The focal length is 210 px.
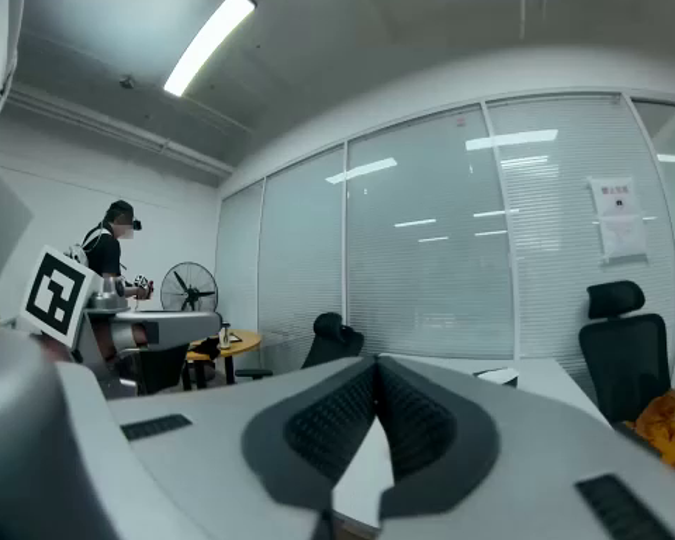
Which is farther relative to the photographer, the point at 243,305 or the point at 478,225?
the point at 243,305

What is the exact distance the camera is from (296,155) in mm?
1999

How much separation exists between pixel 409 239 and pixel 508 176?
0.724 metres

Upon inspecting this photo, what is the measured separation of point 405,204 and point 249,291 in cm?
181.6

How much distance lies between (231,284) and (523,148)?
3.049 m

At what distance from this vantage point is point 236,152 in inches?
112.13

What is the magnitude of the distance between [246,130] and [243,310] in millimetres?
2339

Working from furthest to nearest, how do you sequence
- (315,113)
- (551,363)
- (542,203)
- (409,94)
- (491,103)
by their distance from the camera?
1. (315,113)
2. (409,94)
3. (491,103)
4. (542,203)
5. (551,363)

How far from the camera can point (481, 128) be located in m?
0.989

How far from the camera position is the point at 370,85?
1.537 m

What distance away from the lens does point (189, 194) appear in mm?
2686

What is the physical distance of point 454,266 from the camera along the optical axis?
109.1 cm

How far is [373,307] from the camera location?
139.1 centimetres

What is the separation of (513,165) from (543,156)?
0.200m

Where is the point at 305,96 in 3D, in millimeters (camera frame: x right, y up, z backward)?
(-459, 2005, -2062)

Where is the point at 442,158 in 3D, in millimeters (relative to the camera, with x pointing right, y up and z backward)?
(661, 731, -1150)

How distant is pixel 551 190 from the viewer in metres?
0.750

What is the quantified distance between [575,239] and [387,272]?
3.745ft

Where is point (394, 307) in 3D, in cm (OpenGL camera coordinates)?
(35.4, -24.1, -130.2)

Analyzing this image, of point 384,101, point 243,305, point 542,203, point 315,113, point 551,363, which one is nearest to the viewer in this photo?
point 551,363

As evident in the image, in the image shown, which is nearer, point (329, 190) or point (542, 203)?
point (542, 203)

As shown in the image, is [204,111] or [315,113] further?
[204,111]

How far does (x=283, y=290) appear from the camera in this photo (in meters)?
1.933
